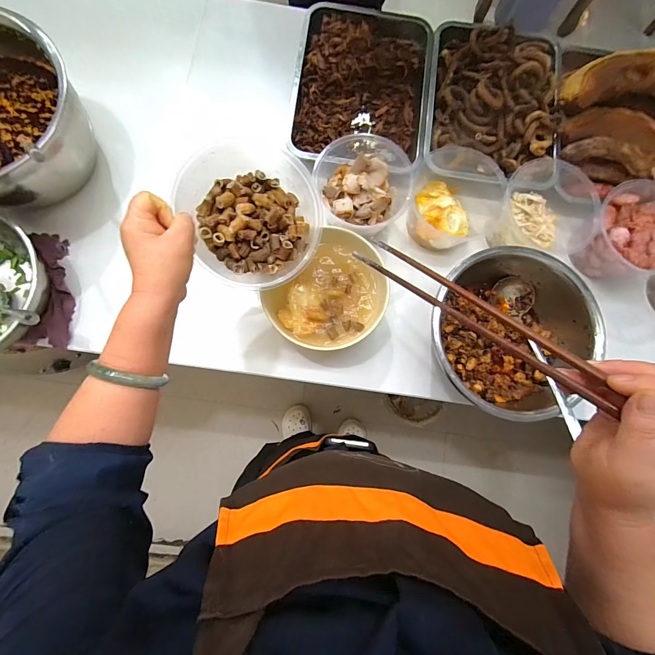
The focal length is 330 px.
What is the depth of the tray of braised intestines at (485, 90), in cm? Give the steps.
Edges: (507, 26), (507, 176)
Physical size: about 29.2 cm
Apparent size = 176 - 26 = 150 px
Distance from the camera = focal length * physical size / apparent size = 330 * 29.2 / 150 = 64.2 cm
